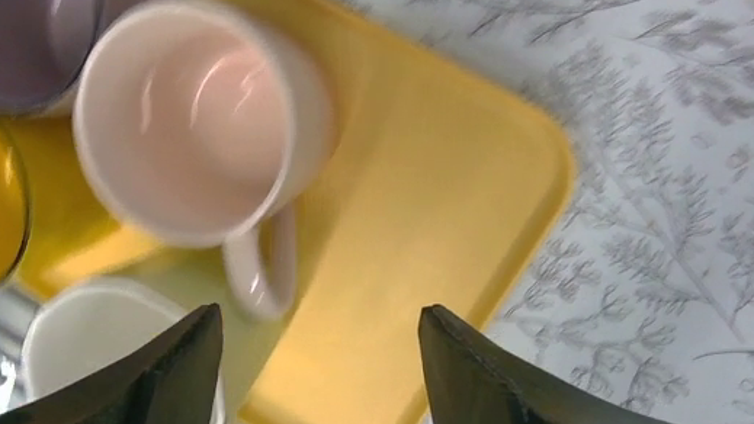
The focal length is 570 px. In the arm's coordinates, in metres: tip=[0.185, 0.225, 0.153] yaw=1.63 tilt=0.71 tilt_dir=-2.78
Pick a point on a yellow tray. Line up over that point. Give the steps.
Yellow tray: pixel (442, 189)
Where the gripper would land: (395, 226)
Gap right in the picture ~ 0.022 m
Gap up in the picture ~ 0.019 m
Picture right, in the arm's axes = (cos(yaw), sin(yaw)) = (cos(1.63), sin(1.63)) = (-0.059, 0.998)
Picture up, in the arm's axes = (-sin(yaw), cos(yaw)) = (-0.998, -0.059)
Move = gap right * picture right + gap up * picture up = 0.022 * (-0.059, 0.998) + 0.019 * (-0.998, -0.059) = (-0.020, 0.021) m
New position = tip + move = (0.185, 0.225) + (-0.020, 0.021) = (0.165, 0.246) m
Length of the move = sqrt((-0.020)**2 + 0.021**2) = 0.029 m
Already lined up (within 0.02 m)? 0.029 >= 0.02, so no
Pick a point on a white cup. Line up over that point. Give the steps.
White cup: pixel (204, 129)
Where the gripper would land: (395, 226)
Gap right in the picture ~ -0.097 m
Gap up in the picture ~ 0.048 m
Picture right, in the arm's axes = (cos(yaw), sin(yaw)) = (cos(1.63), sin(1.63)) = (-0.059, 0.998)
Picture up, in the arm's axes = (-sin(yaw), cos(yaw)) = (-0.998, -0.059)
Move = gap right * picture right + gap up * picture up = -0.097 * (-0.059, 0.998) + 0.048 * (-0.998, -0.059) = (-0.042, -0.100) m
New position = tip + move = (0.185, 0.225) + (-0.042, -0.100) = (0.143, 0.125) m
Length of the move = sqrt((-0.042)**2 + (-0.100)**2) = 0.108 m
Already lined up (within 0.02 m)? 0.108 >= 0.02, so no
